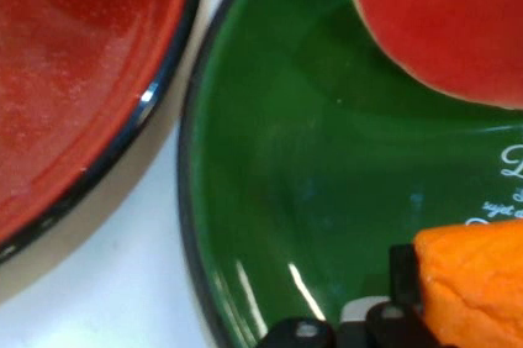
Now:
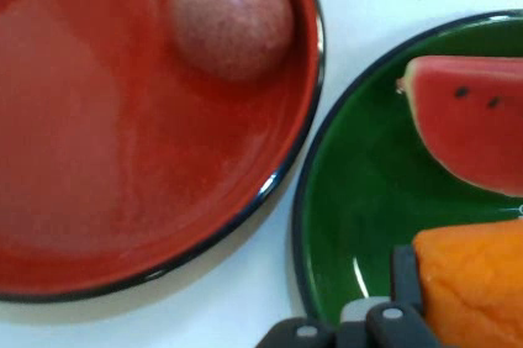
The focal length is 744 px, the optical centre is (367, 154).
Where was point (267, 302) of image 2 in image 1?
[155, 294]
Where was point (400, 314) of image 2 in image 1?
on the gripper
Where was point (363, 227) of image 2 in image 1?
[291, 170]
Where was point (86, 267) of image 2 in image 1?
out of view
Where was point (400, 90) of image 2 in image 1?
out of view
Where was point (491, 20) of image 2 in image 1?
out of view
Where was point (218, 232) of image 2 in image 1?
[56, 202]
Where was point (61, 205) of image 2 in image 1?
out of view
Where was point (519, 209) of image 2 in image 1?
out of view
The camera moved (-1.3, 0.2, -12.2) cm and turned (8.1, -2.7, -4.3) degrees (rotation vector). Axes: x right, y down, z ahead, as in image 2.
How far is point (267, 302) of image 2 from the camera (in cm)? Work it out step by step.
In image 1: (155, 294)
Lens distortion: small
With the camera's turn undone = (155, 294) rotated by (-8.1, 2.7, 4.3) degrees = (171, 388)
Shift in x = 171 - 267 = -96 px
Pixels from centre = 171 - 367 = -196 px
Depth = (focal length × move right - pixels from centre × move ahead) / shift = (744 × (-1.3) - (-196) × (-12.2)) / (-96) = (-967.2 - 2391.2) / (-96) = -3358.4 / (-96) = 35.0 cm
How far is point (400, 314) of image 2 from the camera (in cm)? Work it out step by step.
In image 1: it moves with the camera, so can't triangulate
Estimated depth ≈ 13.5 cm
